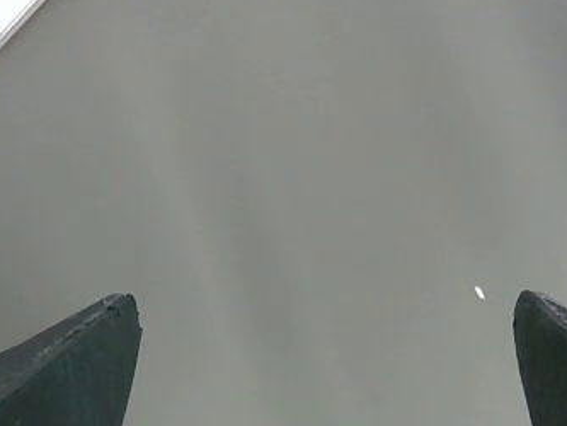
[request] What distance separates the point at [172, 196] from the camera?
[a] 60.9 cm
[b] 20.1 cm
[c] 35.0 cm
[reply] [c] 35.0 cm
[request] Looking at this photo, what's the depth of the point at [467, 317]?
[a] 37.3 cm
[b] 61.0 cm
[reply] [a] 37.3 cm
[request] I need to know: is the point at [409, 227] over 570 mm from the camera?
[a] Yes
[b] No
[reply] [b] No
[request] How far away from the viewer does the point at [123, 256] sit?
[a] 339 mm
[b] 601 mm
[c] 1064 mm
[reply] [a] 339 mm
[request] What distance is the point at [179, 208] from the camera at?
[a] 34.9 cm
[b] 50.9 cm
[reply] [a] 34.9 cm
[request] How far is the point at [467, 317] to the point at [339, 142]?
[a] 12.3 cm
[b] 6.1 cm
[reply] [a] 12.3 cm
